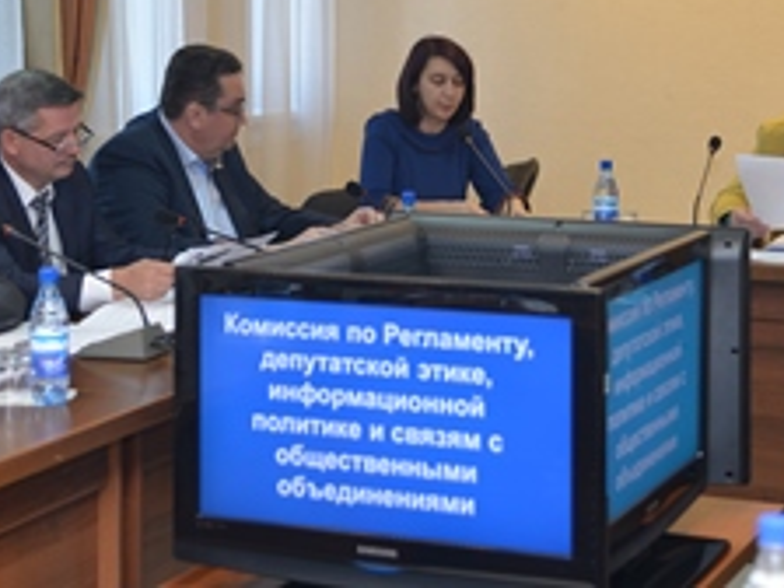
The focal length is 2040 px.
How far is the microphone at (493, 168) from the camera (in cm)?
541.1
